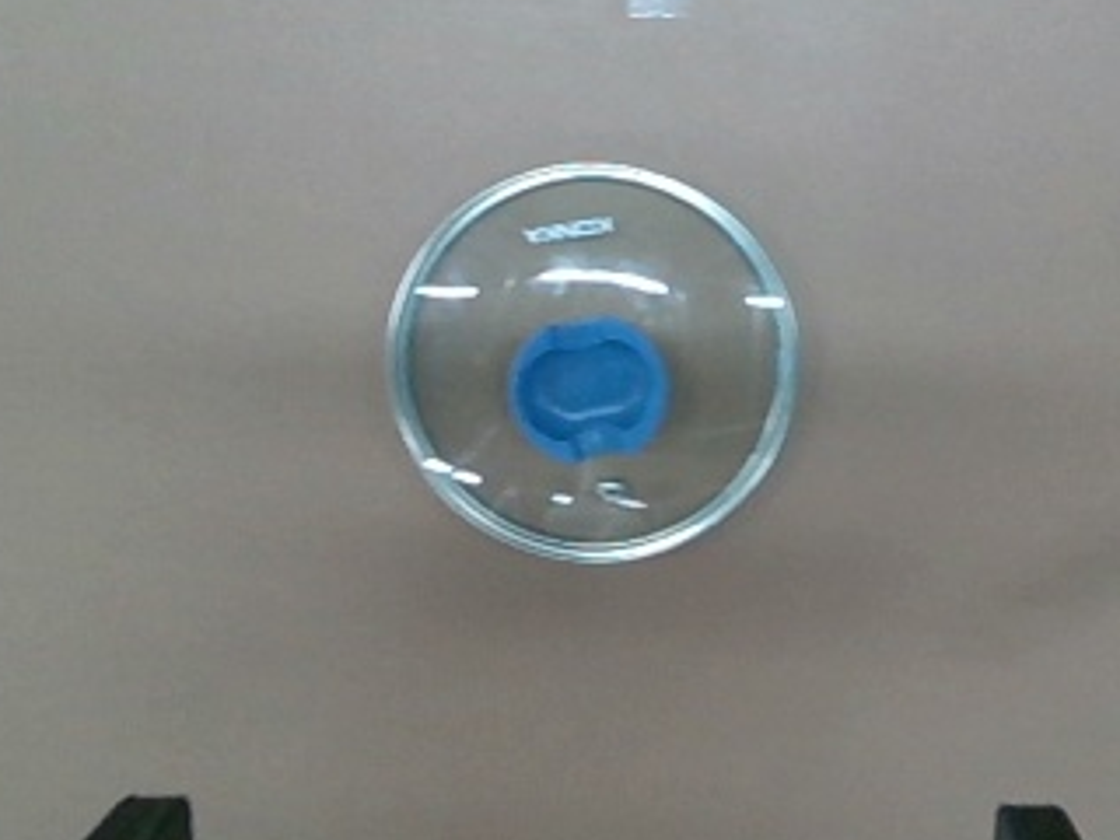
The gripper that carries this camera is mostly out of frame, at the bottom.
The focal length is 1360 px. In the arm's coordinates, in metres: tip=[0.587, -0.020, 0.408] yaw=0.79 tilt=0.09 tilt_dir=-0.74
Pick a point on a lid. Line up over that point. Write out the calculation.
Lid: pixel (593, 334)
Spot straight below the gripper: (658, 287)
Error right in the picture ≈ -0.025 m
Error up in the picture ≈ -0.009 m
Picture right, in the arm's axes = (cos(yaw), sin(yaw)) = (cos(0.79), sin(0.79)) = (0.704, 0.710)
Picture up, in the arm's axes = (-sin(yaw), cos(yaw)) = (-0.710, 0.704)
Move = error right · picture right + error up · picture up = -0.025 · (0.704, 0.710) + (-0.009) · (-0.710, 0.704) = (-0.011, -0.024) m
Target = tip + move = (0.587, -0.020) + (-0.011, -0.024) = (0.576, -0.044) m
Length of the move = √((-0.011)² + (-0.024)²) = 0.026 m
Lined up before the move (within 0.02 m)? 0.026 ≥ 0.02, so no
